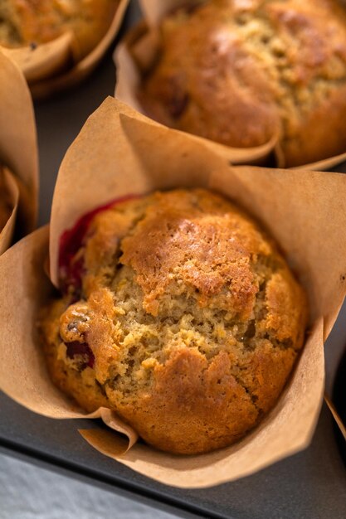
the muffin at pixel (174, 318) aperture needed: 3 inches
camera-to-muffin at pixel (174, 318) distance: 10 inches
